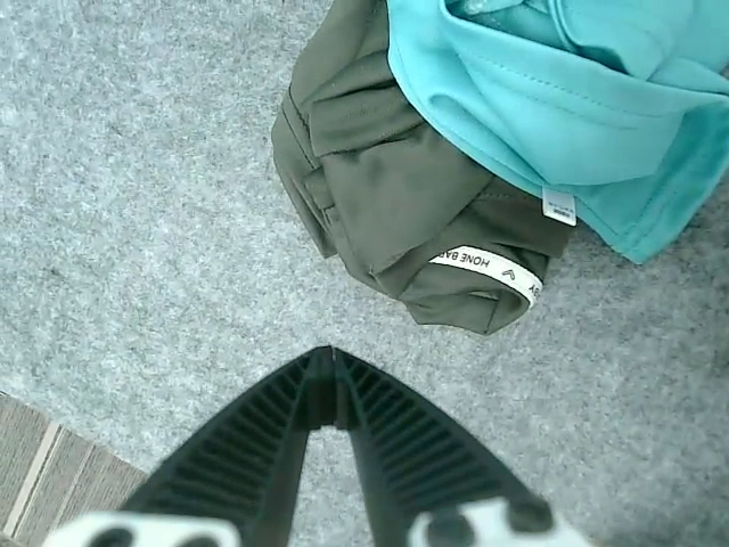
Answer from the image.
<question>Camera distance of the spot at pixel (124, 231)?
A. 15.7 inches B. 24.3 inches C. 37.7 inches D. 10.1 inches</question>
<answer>D</answer>
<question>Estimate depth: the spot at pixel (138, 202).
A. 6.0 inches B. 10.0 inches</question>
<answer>B</answer>
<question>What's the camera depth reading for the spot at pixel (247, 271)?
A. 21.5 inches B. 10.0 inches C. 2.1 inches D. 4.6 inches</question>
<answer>B</answer>
